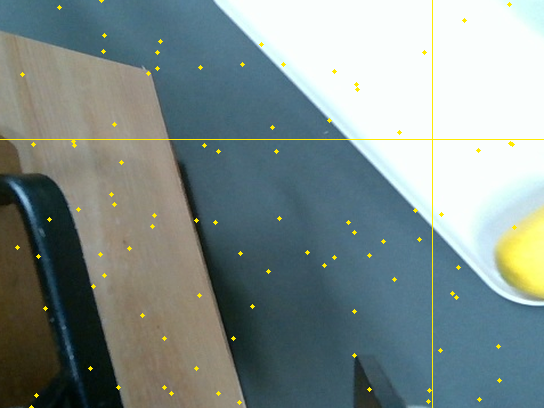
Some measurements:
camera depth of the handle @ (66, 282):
11.8 cm
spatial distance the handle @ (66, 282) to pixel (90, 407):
3.4 cm
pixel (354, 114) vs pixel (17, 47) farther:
Pixel (354, 114)
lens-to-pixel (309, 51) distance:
36.1 cm
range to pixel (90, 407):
11.2 cm
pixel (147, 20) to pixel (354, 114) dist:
23.8 cm
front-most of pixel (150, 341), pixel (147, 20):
Pixel (150, 341)
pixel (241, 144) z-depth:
40.3 cm
